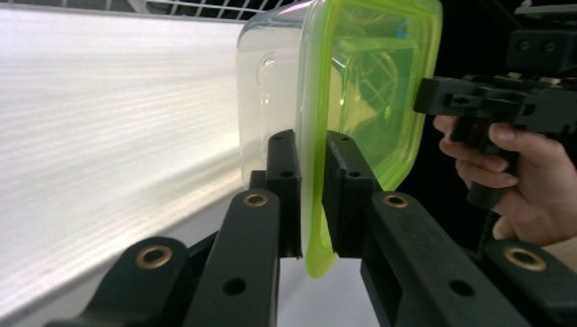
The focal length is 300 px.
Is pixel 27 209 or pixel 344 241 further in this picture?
pixel 27 209

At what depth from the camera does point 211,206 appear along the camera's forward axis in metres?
0.381

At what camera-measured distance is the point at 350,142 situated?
10.3 centimetres

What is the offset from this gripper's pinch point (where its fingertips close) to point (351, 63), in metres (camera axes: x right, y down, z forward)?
(0.034, -0.057, 0.075)

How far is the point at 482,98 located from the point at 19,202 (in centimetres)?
39.3

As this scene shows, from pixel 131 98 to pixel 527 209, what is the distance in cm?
39.9

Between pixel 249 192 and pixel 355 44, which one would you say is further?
pixel 355 44

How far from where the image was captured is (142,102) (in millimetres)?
325

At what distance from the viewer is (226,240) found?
0.198 ft

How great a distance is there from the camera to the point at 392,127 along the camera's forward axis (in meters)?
0.213

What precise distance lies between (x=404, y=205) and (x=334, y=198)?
22 millimetres

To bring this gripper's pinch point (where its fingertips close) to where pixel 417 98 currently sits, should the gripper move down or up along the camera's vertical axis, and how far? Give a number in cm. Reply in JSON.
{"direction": "up", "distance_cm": 4.0}

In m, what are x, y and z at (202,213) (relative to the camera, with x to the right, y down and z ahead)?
(-0.108, 0.062, 0.369)

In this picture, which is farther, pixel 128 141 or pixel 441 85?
pixel 128 141

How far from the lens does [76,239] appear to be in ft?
0.910

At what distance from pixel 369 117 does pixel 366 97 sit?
1.5 cm

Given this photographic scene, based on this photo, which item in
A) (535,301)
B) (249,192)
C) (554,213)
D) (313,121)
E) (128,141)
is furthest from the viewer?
(128,141)

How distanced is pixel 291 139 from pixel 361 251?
0.147 ft

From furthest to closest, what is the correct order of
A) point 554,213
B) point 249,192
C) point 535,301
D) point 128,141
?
point 128,141
point 554,213
point 249,192
point 535,301

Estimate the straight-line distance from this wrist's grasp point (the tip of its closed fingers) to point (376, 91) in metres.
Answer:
0.112

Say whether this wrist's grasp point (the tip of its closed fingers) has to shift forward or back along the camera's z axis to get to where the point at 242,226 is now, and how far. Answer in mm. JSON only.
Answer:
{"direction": "back", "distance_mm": 43}

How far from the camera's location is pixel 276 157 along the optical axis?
0.094 meters

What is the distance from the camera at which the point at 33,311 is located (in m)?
0.236

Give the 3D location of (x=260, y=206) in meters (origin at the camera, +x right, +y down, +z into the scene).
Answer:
(-0.007, 0.010, 0.071)

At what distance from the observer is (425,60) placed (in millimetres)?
198

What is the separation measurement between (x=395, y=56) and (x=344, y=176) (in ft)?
0.471

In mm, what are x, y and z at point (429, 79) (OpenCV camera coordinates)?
(95, -57, 198)
